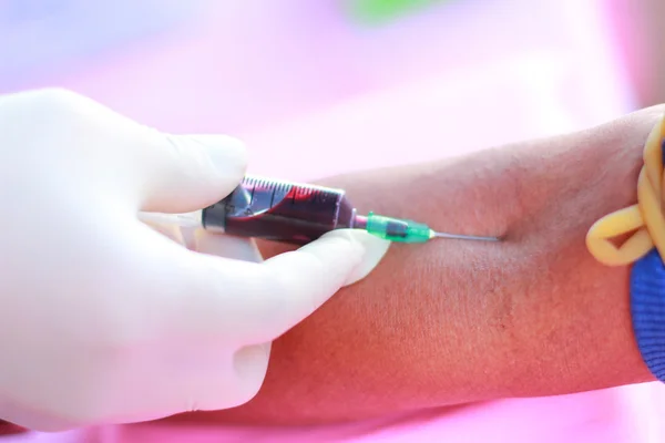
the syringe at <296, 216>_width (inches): 0.7
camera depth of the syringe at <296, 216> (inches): 10.9
